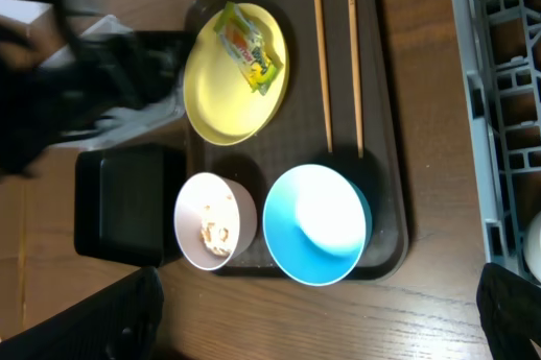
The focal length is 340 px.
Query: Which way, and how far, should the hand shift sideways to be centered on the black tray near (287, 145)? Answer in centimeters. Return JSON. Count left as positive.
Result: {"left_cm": 3.3}
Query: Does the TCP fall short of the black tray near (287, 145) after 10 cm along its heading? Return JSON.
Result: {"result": true}
